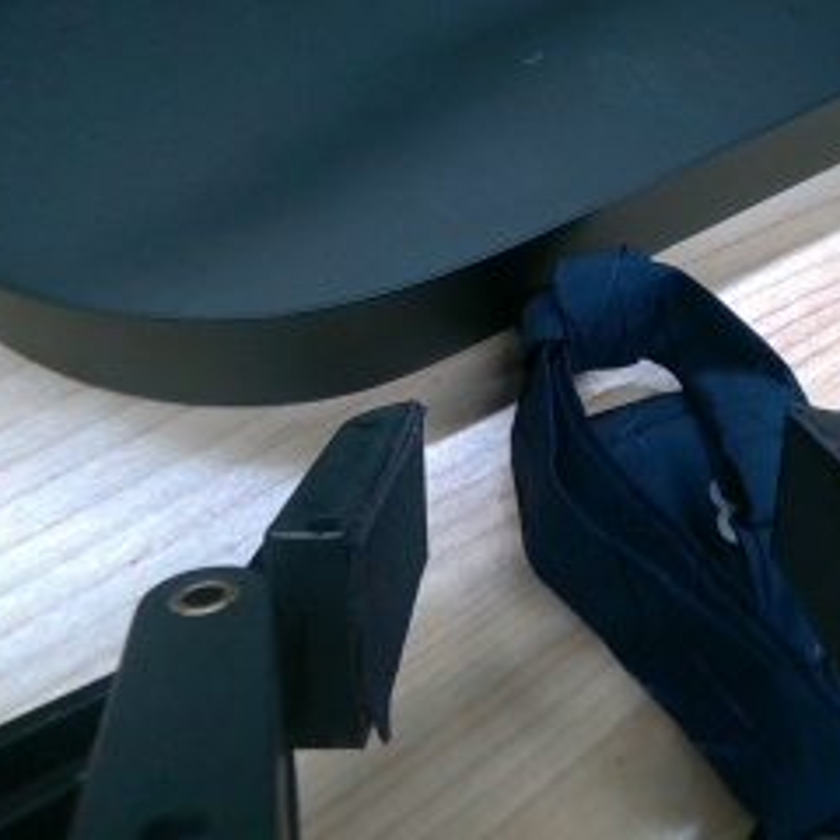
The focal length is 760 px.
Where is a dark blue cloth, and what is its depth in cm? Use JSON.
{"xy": [733, 649], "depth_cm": 9.2}
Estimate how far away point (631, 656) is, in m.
0.12
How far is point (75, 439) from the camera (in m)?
0.13
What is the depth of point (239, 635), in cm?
6.0
